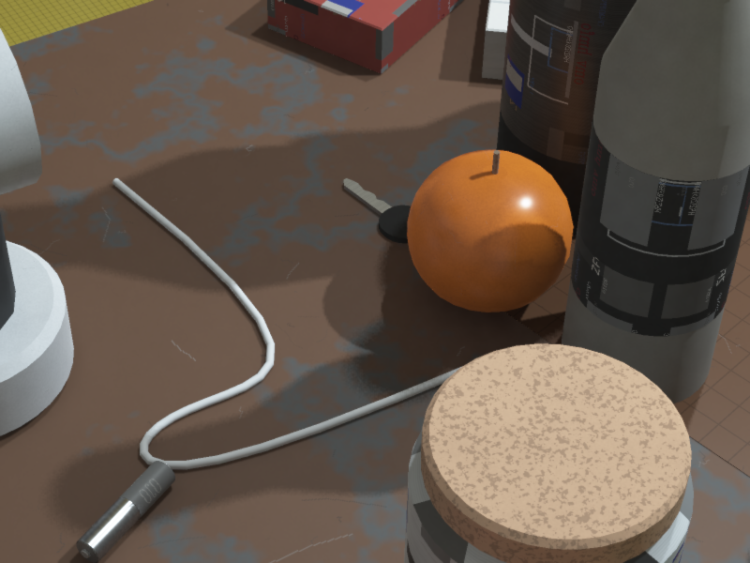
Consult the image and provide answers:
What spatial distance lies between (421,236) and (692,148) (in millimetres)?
134

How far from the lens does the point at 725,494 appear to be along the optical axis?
1.902 feet

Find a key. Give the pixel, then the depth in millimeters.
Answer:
(387, 213), 686 millimeters

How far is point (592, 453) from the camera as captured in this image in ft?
1.50

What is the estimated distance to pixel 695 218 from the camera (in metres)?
0.54

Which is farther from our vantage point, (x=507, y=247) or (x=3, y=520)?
(x=507, y=247)

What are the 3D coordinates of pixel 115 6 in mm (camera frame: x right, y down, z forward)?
(-336, -356, 2025)

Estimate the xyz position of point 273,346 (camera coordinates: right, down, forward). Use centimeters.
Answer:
(-4.1, 2.6, 62.7)

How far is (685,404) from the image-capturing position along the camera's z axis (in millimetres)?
611

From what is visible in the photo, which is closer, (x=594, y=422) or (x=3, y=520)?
(x=594, y=422)

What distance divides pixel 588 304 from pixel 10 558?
23.0 centimetres

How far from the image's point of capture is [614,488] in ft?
1.47

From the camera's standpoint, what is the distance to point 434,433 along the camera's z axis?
46.3cm

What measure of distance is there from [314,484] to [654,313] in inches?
5.53

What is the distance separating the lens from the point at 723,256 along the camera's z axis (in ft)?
1.85

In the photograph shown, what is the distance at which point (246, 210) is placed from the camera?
69.1 centimetres

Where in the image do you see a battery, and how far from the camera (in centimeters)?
(126,511), 55.7 centimeters

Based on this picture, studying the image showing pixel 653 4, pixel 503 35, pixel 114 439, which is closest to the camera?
pixel 653 4

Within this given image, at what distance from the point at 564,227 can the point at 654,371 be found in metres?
0.07
